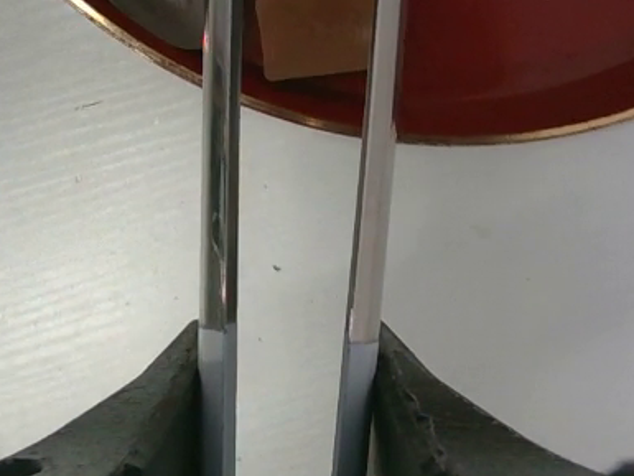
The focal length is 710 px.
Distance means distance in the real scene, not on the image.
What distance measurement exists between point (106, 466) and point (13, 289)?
6.13 inches

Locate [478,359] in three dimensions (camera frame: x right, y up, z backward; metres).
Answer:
(0.052, -0.039, -0.229)

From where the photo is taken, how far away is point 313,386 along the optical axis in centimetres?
22.7

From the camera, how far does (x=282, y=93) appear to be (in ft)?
0.610

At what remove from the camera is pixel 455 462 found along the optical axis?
75 mm

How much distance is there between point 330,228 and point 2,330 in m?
0.105

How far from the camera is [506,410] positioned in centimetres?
23.4

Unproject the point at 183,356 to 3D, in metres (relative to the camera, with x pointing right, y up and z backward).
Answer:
(-0.022, -0.020, -0.116)

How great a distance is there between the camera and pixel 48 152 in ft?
0.668

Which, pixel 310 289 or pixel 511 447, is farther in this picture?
pixel 310 289

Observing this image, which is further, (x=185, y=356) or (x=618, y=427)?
(x=618, y=427)

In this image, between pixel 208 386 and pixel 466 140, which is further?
pixel 466 140

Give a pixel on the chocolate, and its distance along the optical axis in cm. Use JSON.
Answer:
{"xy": [312, 30], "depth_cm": 18.3}

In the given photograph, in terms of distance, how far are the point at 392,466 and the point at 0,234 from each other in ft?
0.507

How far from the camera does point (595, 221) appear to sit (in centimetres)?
22.2

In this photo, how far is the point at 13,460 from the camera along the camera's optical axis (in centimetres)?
7.7

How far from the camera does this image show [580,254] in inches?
8.81

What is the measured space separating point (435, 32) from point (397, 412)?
0.134m
